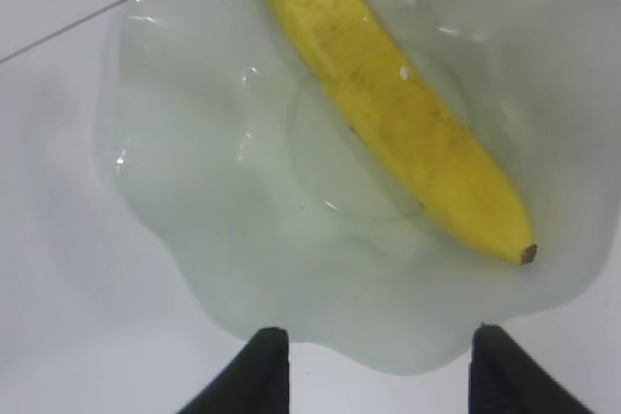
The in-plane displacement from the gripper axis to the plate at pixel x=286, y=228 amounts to 43 mm to the left and 36 mm down.
